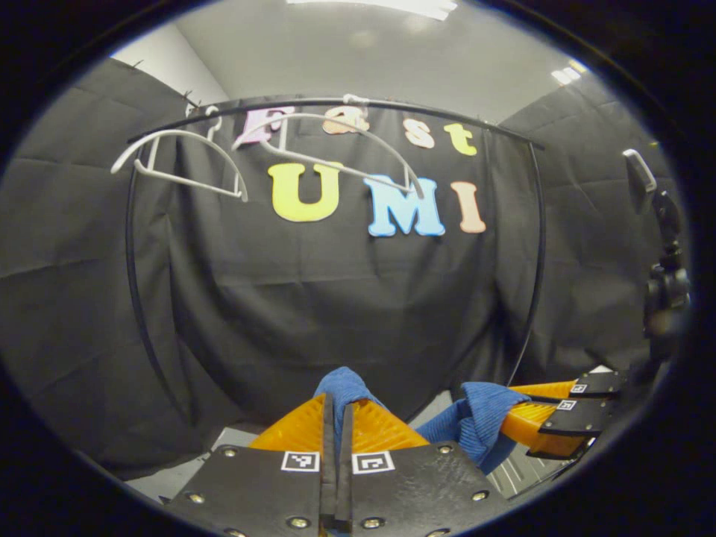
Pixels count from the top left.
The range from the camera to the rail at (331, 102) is 0.324 metres.
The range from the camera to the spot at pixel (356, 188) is 0.985 metres.
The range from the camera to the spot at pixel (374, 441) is 0.077 metres.
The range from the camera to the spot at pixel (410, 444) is 0.072 metres.
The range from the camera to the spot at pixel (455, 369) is 1.249 metres.
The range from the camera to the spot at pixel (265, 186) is 0.911 metres.
